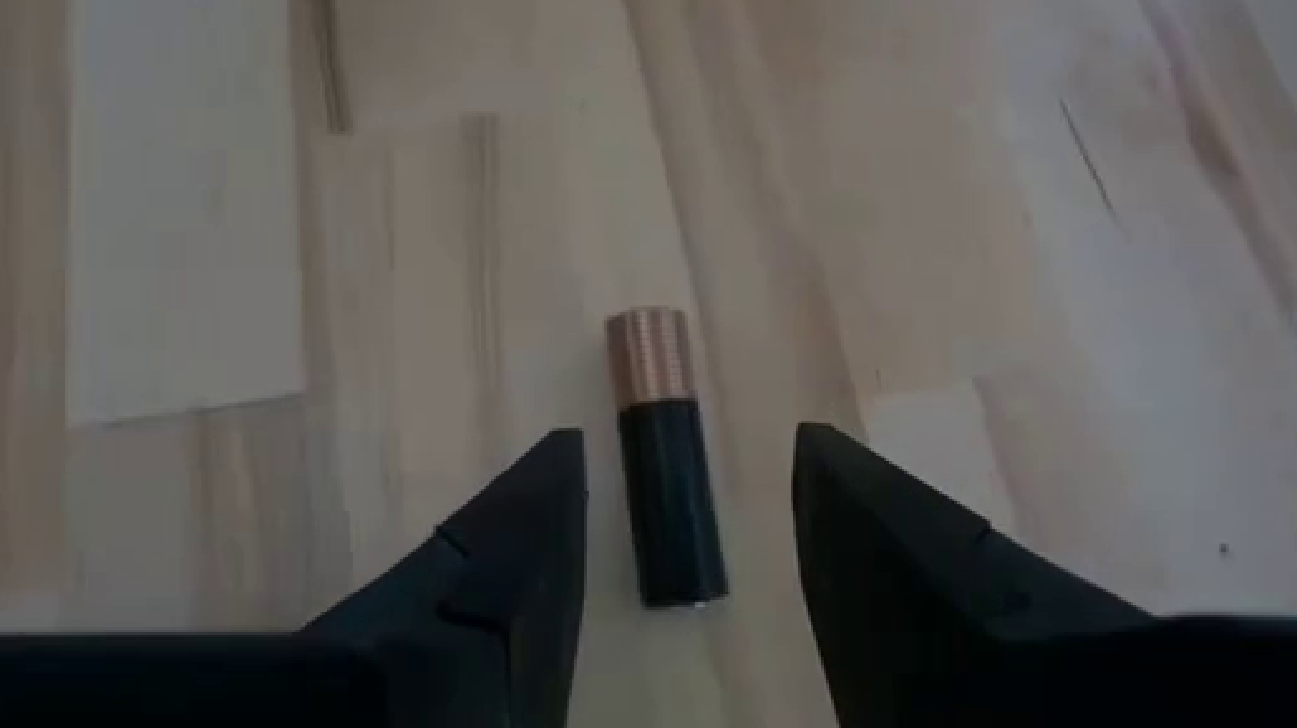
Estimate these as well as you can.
Query: Tell me the distance from the viewpoint to the Duracell battery at (653, 374). (Unit: inches) A rough figure will do.
Result: about 6 in
Query: Can you estimate how long the Duracell battery at (653, 374) is (inches)? A rough figure will do.
Result: about 2 in
